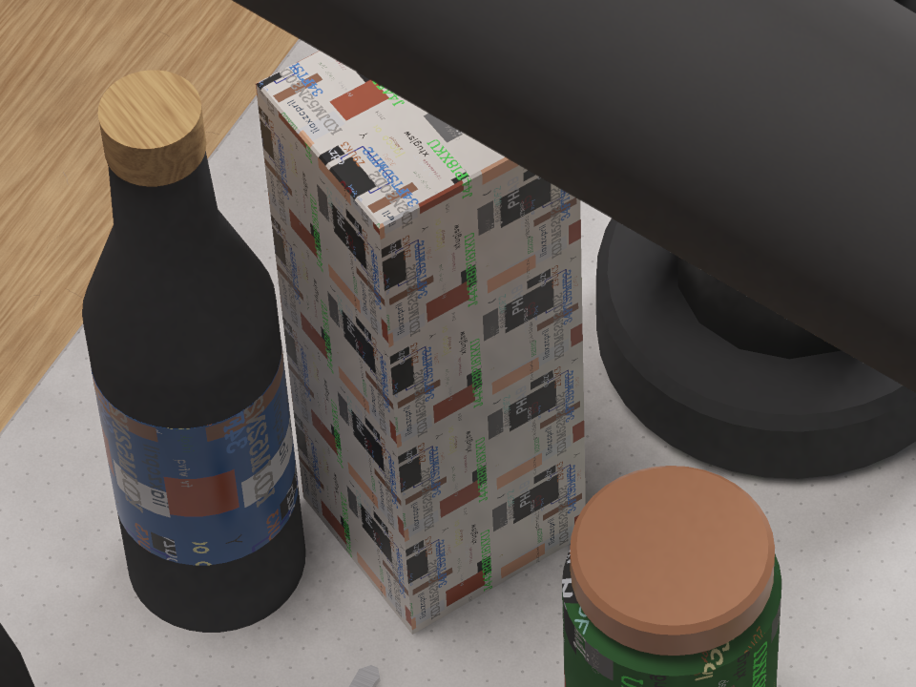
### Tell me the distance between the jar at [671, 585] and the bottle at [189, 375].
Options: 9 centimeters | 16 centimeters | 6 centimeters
16 centimeters

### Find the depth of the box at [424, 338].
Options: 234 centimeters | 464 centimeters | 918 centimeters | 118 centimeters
118 centimeters

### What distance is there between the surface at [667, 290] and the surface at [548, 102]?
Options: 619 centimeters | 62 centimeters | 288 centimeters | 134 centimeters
62 centimeters

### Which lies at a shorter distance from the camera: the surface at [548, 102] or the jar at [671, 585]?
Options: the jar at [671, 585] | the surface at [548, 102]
the surface at [548, 102]

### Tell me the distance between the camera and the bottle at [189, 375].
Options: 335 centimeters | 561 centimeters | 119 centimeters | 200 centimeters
119 centimeters

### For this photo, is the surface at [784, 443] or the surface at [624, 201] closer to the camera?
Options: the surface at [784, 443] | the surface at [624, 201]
the surface at [624, 201]

